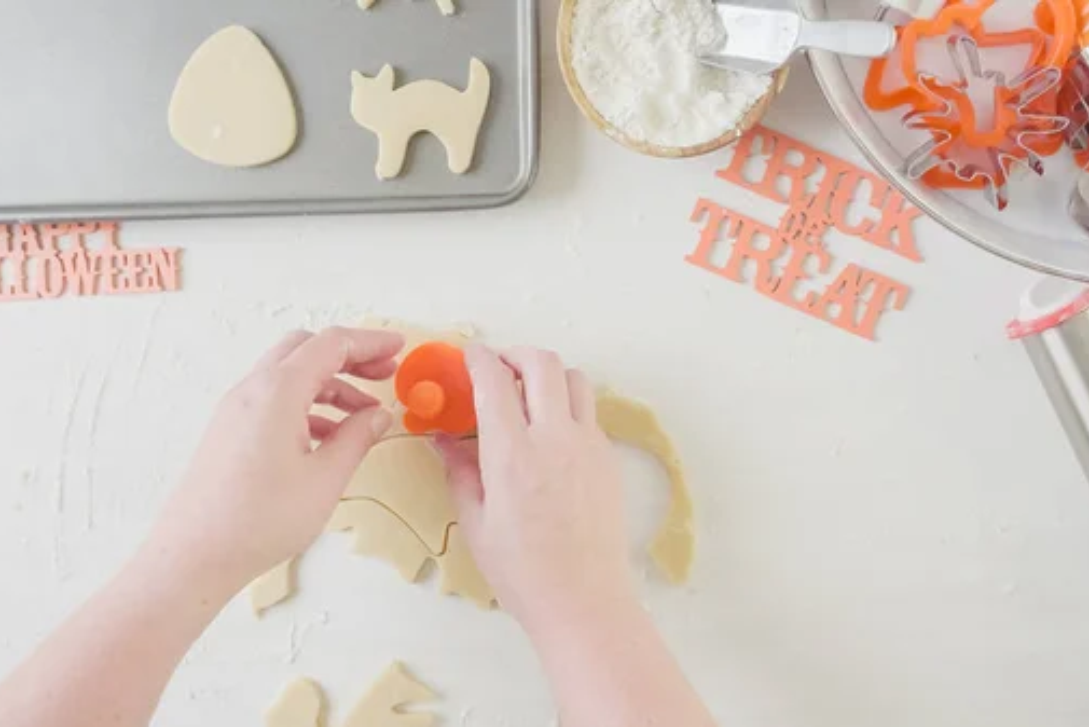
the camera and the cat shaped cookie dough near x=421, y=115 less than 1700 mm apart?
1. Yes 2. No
1. Yes
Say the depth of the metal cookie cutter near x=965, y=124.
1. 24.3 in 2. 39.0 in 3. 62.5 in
2. 39.0 in
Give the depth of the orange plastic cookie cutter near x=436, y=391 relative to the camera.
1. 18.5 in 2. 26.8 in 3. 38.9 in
3. 38.9 in
